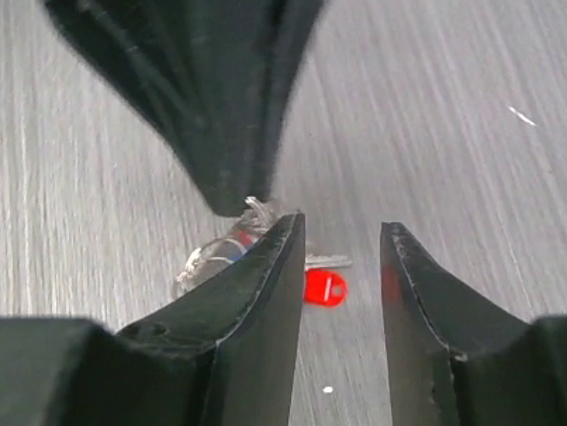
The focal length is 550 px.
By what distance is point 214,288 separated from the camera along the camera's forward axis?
0.098 m

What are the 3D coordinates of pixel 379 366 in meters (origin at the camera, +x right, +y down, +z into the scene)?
(0.058, 0.093, 0.337)

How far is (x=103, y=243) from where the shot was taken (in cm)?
34.9

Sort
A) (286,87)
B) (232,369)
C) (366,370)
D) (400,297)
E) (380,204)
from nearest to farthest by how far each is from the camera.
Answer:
(232,369) < (400,297) < (286,87) < (366,370) < (380,204)

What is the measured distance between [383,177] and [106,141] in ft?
0.600

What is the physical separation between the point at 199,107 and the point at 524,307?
290 millimetres

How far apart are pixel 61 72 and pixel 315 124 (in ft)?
0.567

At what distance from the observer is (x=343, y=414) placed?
0.329 metres

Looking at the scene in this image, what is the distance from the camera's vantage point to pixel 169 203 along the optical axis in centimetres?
35.8

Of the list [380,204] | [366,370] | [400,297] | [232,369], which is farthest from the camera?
[380,204]

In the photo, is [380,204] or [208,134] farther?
[380,204]

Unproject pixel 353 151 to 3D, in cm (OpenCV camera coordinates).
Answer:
(4.8, -4.3, 37.5)

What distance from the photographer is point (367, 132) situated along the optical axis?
1.244ft

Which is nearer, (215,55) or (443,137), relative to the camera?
(215,55)

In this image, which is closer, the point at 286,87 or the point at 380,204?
the point at 286,87

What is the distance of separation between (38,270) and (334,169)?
0.620 ft

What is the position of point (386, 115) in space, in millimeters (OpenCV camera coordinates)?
(73, -69, 384)

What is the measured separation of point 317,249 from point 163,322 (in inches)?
10.87

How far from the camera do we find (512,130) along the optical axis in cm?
38.6

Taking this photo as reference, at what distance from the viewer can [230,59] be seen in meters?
0.120

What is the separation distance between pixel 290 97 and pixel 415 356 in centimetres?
9.0

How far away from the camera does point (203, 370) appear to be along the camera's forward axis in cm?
5.4

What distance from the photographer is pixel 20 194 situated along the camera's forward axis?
354 millimetres
